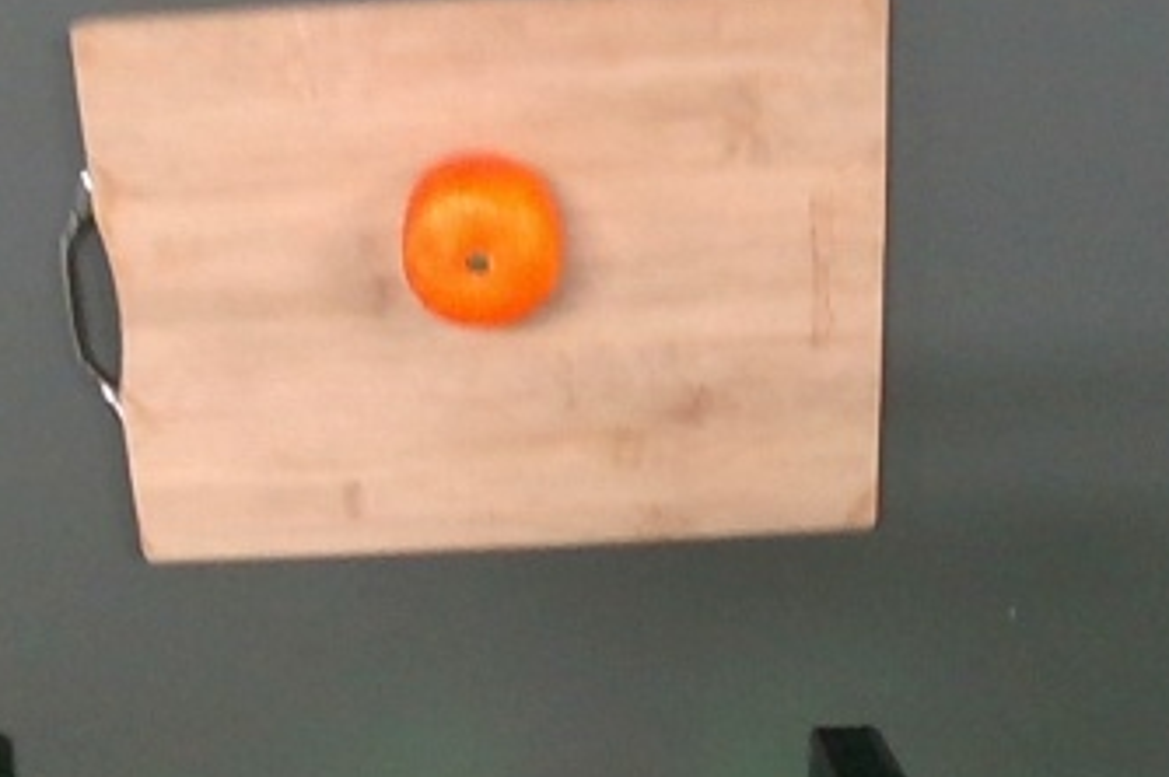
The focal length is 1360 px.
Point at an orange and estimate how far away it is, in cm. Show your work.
Position in the image: (484, 239)
Edge pixels: (484, 155), (484, 327)
Span in pixels = 327 - 155 = 172 px
Physical span ≈ 6.8 cm
Distance = focal length × physical span / span in pixels = 1360 × 6.8 / 172 = 53.8 cm
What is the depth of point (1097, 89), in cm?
56.7
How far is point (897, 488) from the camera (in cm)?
61.4
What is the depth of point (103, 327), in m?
0.59
